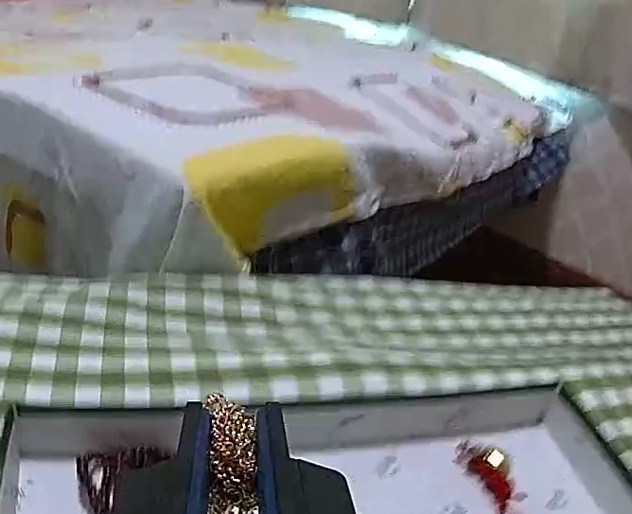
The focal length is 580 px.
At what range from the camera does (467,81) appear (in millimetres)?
1408

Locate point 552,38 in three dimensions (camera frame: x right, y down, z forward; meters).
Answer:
(0.675, -0.606, 1.461)

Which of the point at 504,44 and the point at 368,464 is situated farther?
the point at 504,44

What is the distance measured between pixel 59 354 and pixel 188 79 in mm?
501

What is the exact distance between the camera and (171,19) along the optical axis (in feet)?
4.392

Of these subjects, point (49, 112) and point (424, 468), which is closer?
point (424, 468)

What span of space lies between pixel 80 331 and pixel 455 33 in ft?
5.195

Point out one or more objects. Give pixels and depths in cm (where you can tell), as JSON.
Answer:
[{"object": "red charm", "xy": [495, 472], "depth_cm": 31.1}, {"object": "gold chain", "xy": [232, 453]}, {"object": "bed", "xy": [159, 112], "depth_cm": 58.1}]

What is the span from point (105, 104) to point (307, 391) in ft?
1.316

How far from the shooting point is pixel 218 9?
1753 millimetres

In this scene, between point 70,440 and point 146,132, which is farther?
point 146,132

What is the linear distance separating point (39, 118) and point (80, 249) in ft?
0.471

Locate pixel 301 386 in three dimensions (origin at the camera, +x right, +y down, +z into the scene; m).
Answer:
(-0.008, 0.077, 0.345)

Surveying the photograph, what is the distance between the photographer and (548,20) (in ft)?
4.768

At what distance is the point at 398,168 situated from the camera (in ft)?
2.422

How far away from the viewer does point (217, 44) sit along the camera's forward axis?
3.545ft

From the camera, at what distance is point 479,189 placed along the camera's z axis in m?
1.095

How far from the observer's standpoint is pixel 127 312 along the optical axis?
0.395 m
